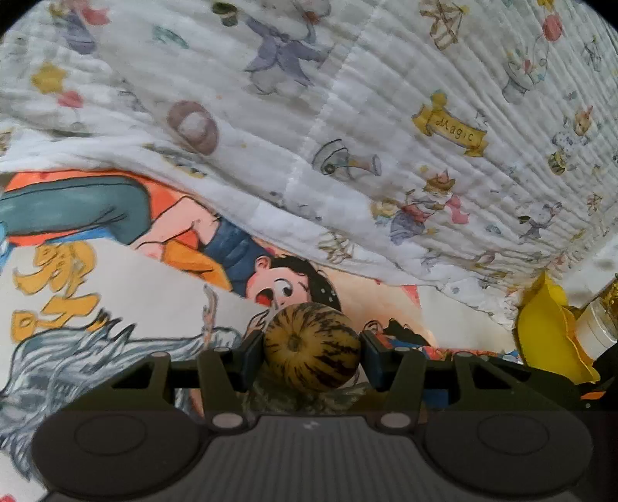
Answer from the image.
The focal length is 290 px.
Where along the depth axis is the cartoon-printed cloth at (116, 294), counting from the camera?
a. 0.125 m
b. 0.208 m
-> a.
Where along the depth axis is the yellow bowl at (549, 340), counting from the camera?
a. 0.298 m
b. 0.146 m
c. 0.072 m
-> a.
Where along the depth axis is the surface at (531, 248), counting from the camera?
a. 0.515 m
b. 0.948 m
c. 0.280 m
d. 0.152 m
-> c.
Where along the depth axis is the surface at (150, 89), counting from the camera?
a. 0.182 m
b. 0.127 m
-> b.
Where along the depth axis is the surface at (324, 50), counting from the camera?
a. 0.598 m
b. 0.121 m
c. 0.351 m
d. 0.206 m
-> b.
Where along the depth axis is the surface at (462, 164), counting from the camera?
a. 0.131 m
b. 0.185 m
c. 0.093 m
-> b.
